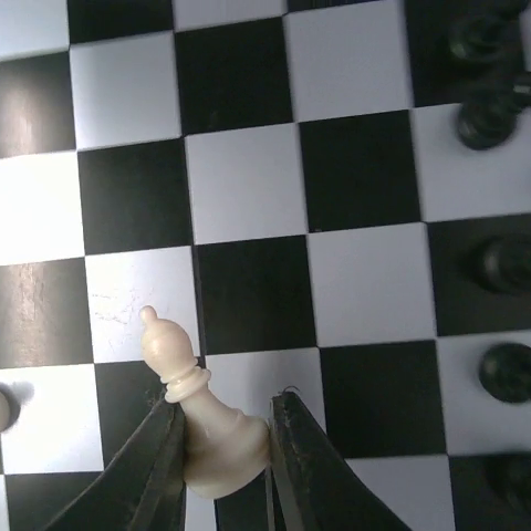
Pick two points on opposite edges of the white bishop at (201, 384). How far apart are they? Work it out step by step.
True size ≈ 3.2 cm
Opposite edges: (182, 328), (238, 489)
Size in pixels = sqrt((238 - 182)^2 + (489 - 328)^2) = 170 px
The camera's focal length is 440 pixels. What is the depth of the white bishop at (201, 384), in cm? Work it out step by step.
Distance = focal length * true size / size in pixels = 440 * 3.2 / 170 = 8.3 cm
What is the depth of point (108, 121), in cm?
12.8
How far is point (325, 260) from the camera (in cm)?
12.0
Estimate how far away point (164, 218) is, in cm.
12.5
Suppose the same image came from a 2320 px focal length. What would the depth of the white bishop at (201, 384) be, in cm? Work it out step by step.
Distance = focal length * true size / size in pixels = 2320 * 3.2 / 170 = 43.7 cm
